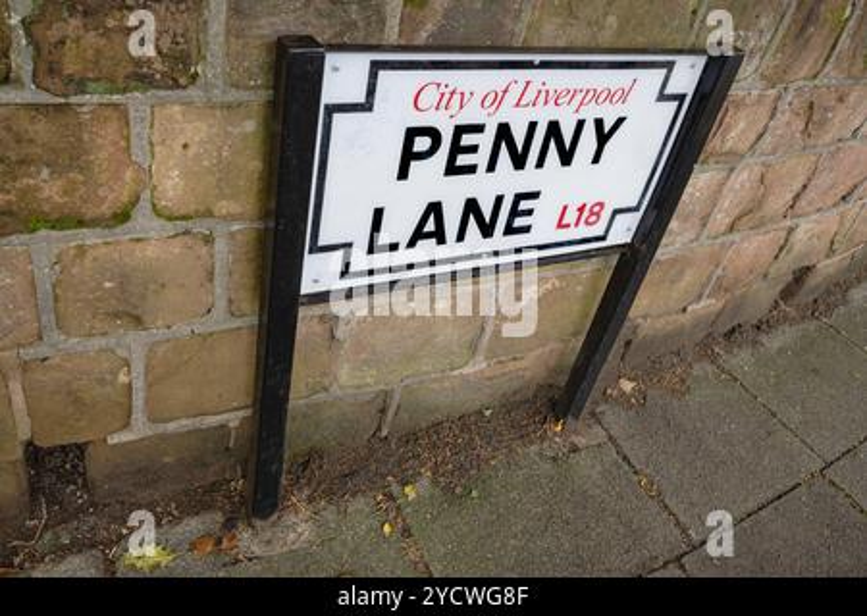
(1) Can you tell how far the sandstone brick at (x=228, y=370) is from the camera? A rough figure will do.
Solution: about 2.08 m
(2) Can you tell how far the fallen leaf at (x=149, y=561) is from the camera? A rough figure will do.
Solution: about 2.16 m
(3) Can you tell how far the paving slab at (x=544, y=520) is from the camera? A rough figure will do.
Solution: about 2.41 m
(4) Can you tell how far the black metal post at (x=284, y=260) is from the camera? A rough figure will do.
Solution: about 1.79 m
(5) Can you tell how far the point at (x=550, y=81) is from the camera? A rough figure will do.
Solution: about 1.87 m
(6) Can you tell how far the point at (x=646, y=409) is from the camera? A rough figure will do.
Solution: about 2.81 m
